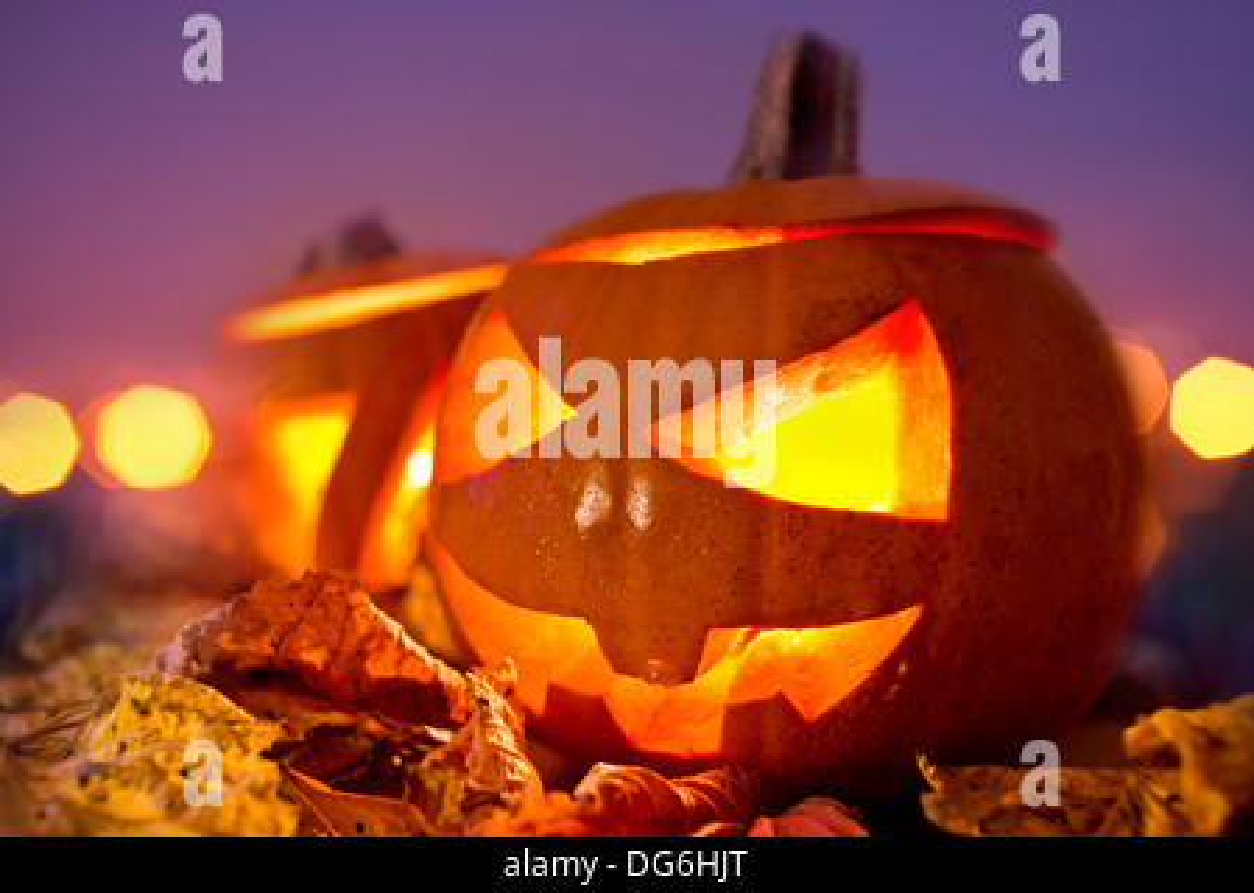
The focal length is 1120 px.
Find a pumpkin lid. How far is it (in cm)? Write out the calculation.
Location: (819, 210)
Edges: (534, 255), (1037, 216)
Span in the image = sqrt((1037 - 534)^2 + (255 - 216)^2) = 505 px
True span: about 16.4 cm
Depth = focal length * true span / span in the image = 1120 * 16.4 / 505 = 36.4 cm
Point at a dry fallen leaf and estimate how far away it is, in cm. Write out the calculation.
Location: (319, 651)
Edges: (182, 629), (465, 682)
Span in the image = sqrt((465 - 182)^2 + (682 - 629)^2) = 288 px
True span: about 8.8 cm
Depth = focal length * true span / span in the image = 1120 * 8.8 / 288 = 34.2 cm
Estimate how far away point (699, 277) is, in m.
0.352
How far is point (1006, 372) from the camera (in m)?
0.344
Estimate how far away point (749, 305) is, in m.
0.342
